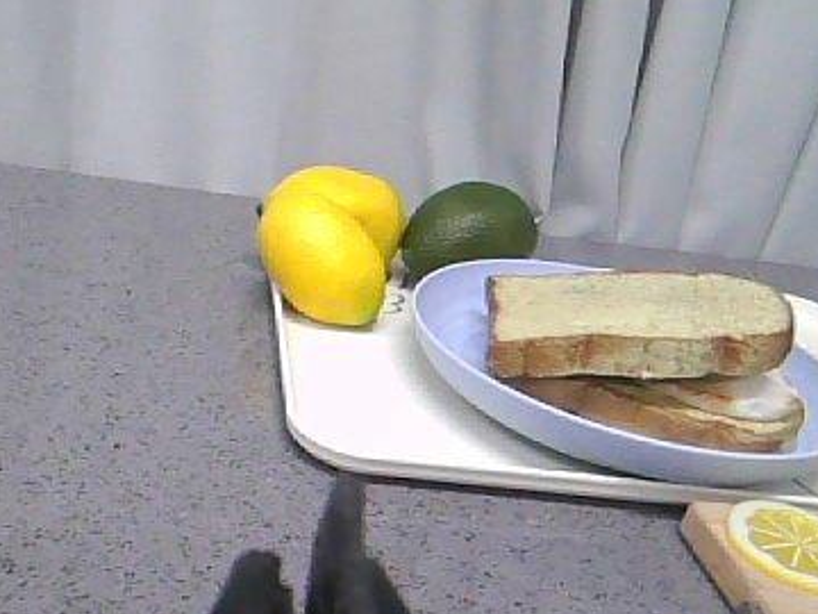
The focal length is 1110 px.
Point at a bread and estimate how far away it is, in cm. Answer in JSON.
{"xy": [557, 324], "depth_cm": 52.4}
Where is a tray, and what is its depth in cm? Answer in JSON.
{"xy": [366, 403], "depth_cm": 53.6}
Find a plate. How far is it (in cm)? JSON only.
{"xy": [451, 317], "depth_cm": 60.9}
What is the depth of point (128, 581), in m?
0.389
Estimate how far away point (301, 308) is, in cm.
59.8
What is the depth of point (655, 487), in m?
0.485
